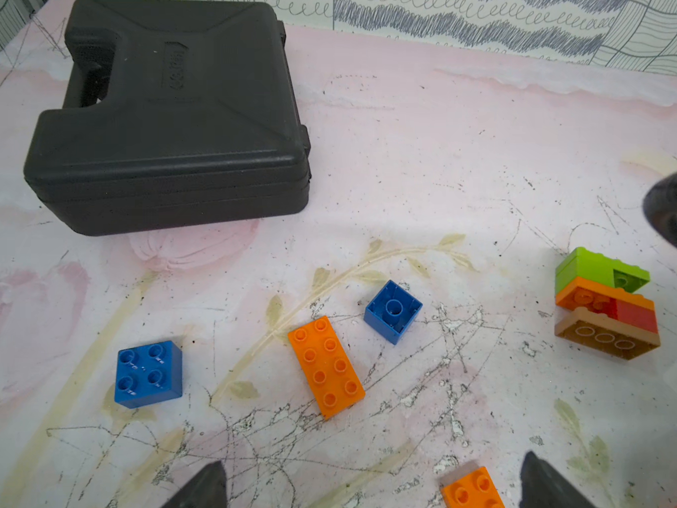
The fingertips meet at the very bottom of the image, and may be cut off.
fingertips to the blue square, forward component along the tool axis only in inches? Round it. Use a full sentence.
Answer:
The forward distance from the fingertips along the gripper's pointing direction to the blue square is 4 inches.
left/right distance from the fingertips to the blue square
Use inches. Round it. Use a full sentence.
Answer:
The left-right offset of the blue square with respect to the end effector is 5 inches to the left.
